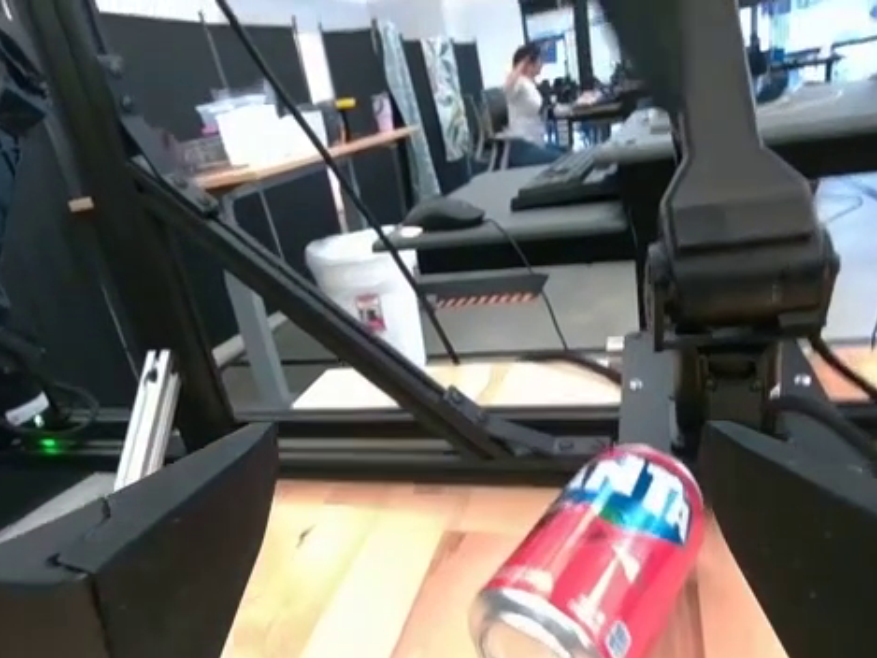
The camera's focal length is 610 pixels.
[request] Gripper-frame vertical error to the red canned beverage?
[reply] 108 mm down
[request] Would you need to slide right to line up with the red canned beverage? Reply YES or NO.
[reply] YES
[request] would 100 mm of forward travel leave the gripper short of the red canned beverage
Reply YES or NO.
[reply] NO
